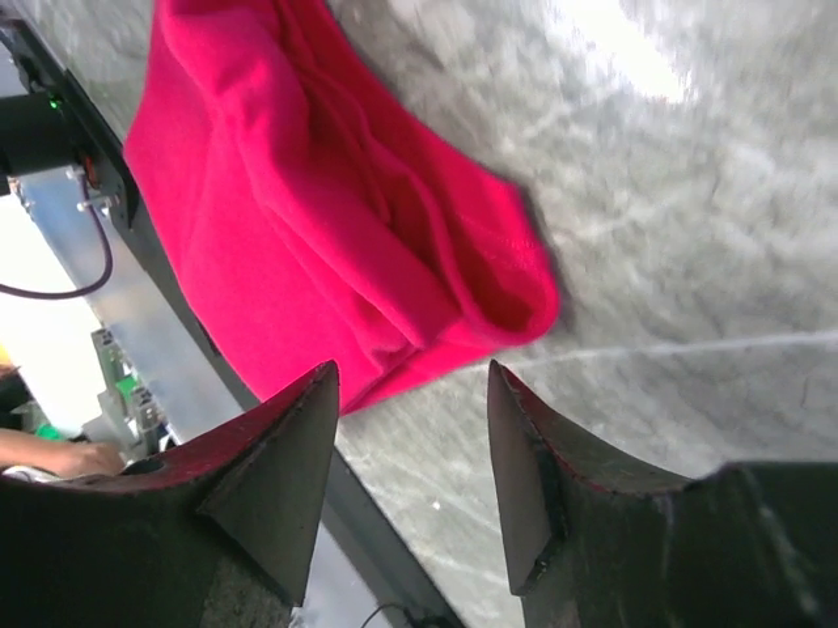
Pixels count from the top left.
So if I just push forward from here, do I pass within 2 cm of the red cloth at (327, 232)? no
How far is the red cloth beyond where the jaws currently end, along the gripper axis? Tell me briefly. About 3.6 cm.
